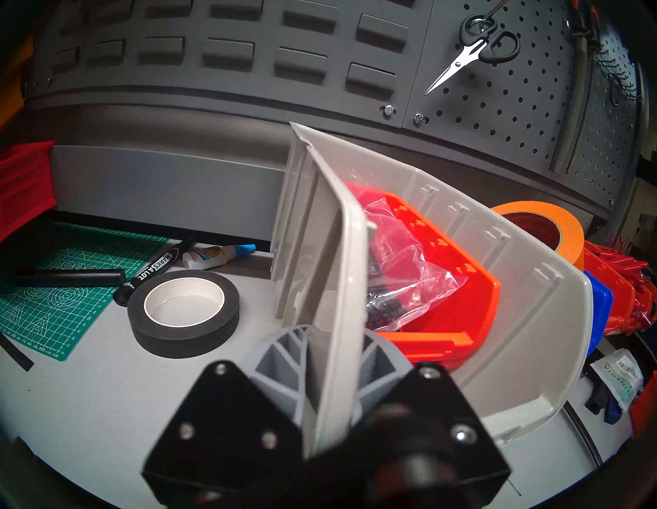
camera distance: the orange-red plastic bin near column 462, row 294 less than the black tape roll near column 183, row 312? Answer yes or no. yes
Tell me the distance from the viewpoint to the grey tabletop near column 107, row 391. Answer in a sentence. From the viewpoint of this photo, the grey tabletop near column 107, row 391 is 16.5 cm away.
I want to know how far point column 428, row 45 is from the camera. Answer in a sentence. The camera sees point column 428, row 45 at a depth of 22.4 cm.
